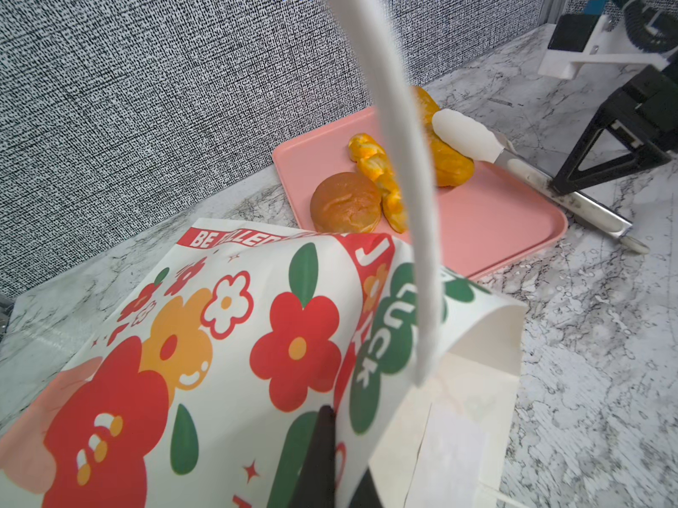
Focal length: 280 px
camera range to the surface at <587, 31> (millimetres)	256
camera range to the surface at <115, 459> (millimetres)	131
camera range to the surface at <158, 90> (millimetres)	413
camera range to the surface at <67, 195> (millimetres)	422
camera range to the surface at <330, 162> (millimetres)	467
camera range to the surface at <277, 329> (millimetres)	132
